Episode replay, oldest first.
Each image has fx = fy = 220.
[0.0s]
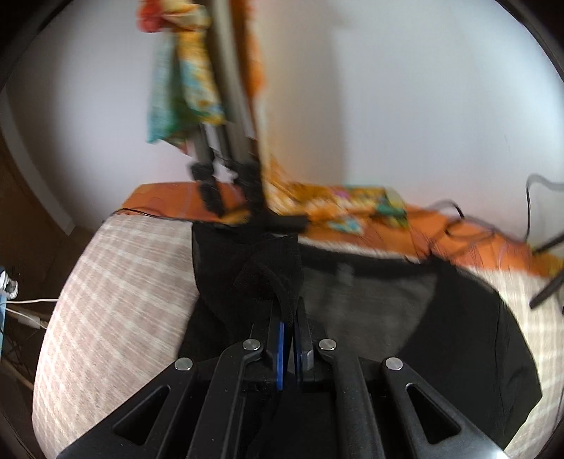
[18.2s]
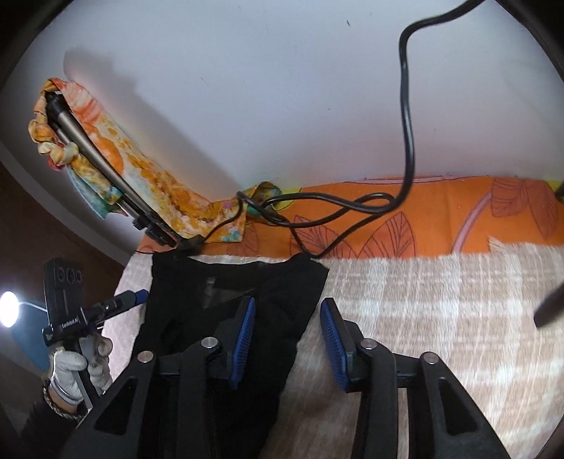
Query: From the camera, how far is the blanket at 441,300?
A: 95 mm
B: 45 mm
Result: A
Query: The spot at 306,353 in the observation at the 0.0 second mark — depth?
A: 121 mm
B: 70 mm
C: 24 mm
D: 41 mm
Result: B
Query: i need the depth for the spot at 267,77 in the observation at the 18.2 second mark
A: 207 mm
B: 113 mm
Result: B
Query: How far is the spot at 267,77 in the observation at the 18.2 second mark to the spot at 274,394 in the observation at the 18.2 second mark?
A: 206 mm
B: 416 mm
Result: A
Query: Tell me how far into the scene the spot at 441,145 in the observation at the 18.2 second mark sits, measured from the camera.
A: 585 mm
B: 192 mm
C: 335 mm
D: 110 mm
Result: D
